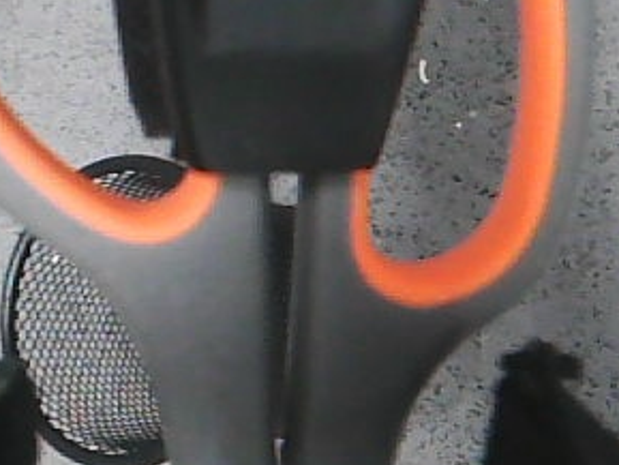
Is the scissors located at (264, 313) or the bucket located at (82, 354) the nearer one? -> I'd say the scissors.
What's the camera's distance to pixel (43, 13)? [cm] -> The camera is 46.1 cm from pixel (43, 13).
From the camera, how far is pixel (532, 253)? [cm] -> I'd estimate 11.3 cm.
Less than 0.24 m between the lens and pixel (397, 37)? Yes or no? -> yes
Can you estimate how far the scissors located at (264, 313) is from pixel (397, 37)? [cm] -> They're about 3.7 cm apart.
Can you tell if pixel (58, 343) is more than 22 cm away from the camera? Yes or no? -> yes
